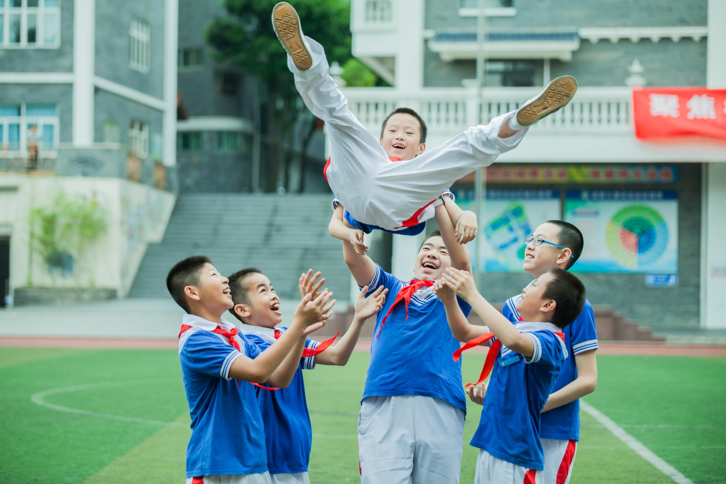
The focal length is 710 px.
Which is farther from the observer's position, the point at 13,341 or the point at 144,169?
the point at 144,169

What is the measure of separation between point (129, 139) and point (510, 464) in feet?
74.7

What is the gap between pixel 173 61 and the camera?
25625 millimetres

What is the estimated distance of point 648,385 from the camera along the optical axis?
9.45m

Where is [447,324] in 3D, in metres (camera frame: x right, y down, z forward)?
(0.41, 0.40, 3.43)

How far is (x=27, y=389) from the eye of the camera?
8.93m

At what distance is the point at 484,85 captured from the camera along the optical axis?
712 inches

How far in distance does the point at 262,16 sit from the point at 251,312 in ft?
94.6

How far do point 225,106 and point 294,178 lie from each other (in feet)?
25.2

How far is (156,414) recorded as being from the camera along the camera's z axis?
7616 millimetres

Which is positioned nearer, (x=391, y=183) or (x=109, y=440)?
(x=391, y=183)

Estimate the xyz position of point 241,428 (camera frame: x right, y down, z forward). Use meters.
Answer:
(-0.51, 0.79, 2.99)

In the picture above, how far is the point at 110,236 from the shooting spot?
66.7 feet

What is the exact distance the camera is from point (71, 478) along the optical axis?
537 cm

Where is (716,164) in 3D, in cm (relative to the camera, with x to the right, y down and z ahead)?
(845, -186, 1688)

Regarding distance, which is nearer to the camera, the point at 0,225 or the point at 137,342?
the point at 137,342

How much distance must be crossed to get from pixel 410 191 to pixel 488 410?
1.05m

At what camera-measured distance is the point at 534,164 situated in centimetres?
1727

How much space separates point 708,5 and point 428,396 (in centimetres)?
1771

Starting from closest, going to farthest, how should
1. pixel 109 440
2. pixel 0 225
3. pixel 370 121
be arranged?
1. pixel 109 440
2. pixel 370 121
3. pixel 0 225

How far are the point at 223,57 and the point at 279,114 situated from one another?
13.9ft

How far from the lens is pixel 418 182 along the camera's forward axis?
3.20m

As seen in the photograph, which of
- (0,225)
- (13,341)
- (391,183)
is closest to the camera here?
(391,183)
